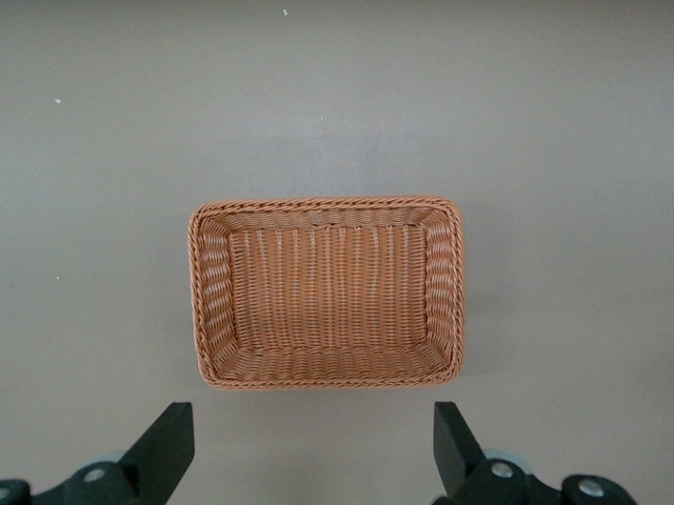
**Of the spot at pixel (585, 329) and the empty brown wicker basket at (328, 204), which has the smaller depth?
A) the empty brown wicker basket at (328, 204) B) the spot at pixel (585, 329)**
A

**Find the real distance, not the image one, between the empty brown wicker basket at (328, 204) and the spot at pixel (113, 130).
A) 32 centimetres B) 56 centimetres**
A

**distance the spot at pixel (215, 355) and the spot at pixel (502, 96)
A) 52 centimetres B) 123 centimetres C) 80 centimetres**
A

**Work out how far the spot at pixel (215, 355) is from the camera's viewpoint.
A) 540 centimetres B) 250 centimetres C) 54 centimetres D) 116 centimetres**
C

